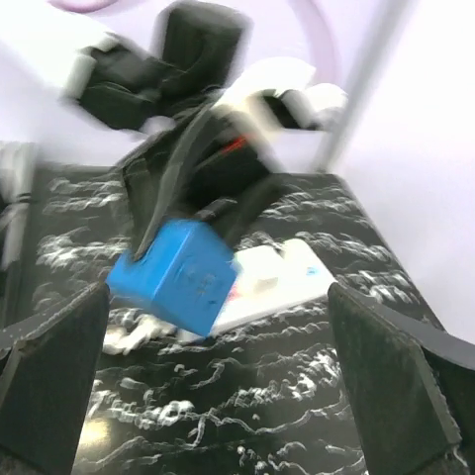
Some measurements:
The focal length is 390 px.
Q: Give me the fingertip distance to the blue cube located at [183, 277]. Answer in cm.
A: About 10.0 centimetres.
